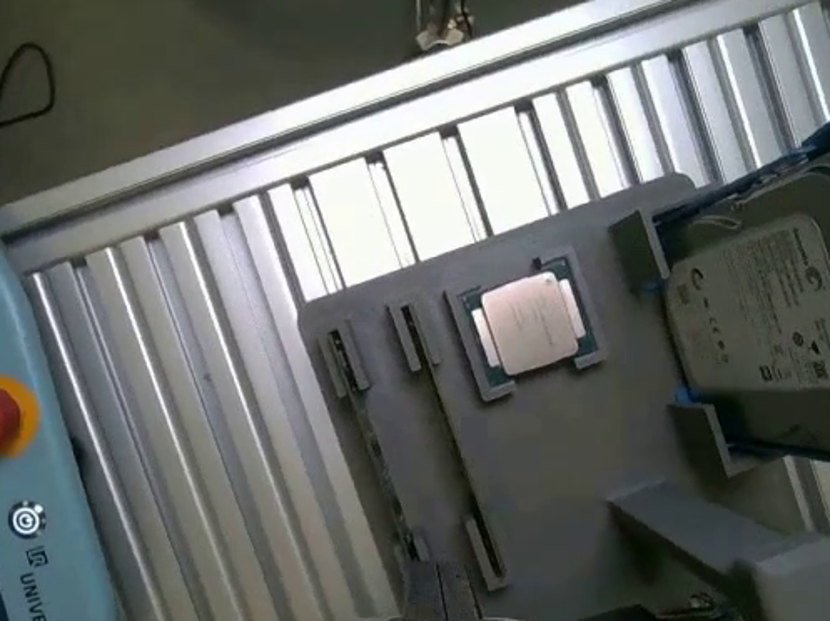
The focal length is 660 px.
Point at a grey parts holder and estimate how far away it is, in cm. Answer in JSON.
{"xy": [486, 469], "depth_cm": 33.0}
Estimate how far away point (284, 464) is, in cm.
33.9
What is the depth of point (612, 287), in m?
0.325
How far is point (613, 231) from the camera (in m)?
0.321
